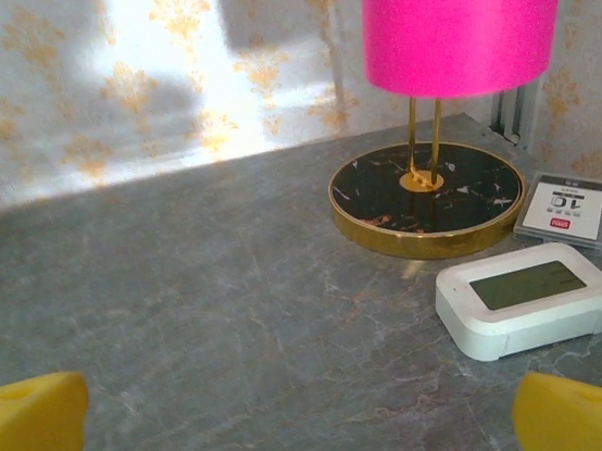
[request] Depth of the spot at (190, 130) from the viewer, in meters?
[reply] ~0.480 m
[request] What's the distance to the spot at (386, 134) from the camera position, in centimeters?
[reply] ~49.3 cm
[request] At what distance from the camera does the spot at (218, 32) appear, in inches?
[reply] ~17.0 in
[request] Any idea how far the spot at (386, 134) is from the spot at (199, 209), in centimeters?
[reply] ~23.1 cm
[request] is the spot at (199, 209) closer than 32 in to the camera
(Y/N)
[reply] Y
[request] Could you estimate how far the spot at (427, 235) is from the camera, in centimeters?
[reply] ~29.3 cm
